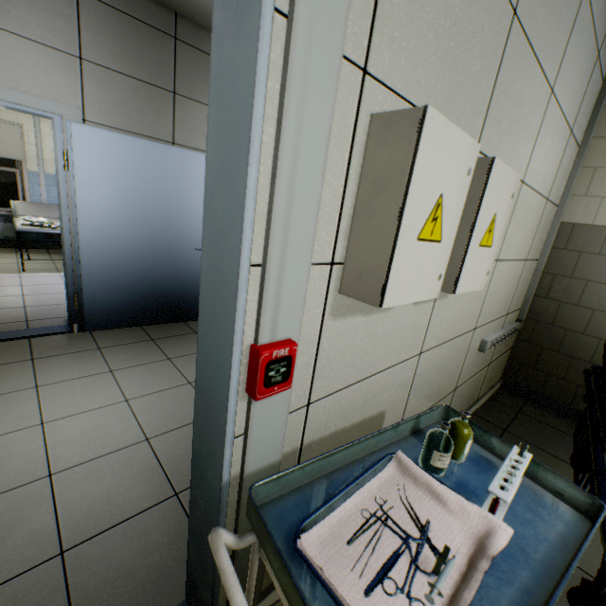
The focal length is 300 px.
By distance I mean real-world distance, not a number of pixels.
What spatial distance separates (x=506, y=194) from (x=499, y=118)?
41cm

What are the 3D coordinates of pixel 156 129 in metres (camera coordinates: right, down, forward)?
(-1.56, -1.85, 3.22)

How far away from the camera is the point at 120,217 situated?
3131mm

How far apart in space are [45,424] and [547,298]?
14.6ft

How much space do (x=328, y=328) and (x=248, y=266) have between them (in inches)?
15.1

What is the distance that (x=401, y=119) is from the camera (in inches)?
29.8

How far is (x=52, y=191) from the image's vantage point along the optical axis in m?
6.55

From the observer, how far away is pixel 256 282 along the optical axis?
2.40ft

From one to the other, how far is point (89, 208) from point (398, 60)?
3.17 m

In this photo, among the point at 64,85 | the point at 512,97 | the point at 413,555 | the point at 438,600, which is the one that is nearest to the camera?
the point at 438,600

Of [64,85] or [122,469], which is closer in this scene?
[122,469]

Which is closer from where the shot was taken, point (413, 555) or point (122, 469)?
point (413, 555)

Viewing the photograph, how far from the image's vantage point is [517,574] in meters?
0.73

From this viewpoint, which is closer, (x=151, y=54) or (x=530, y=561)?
(x=530, y=561)

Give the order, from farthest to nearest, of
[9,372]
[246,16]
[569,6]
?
[9,372] > [569,6] > [246,16]

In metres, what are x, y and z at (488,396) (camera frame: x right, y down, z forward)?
(1.94, 0.98, 3.18)

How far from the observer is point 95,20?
8.75 ft

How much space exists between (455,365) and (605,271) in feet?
6.49

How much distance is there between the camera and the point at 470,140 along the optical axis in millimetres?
896

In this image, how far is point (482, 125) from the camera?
4.19 feet

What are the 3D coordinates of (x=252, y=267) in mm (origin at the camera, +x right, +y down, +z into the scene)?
(-119, -83, 712)

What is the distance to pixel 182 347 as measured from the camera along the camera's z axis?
3314 mm

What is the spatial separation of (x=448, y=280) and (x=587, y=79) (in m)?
2.26
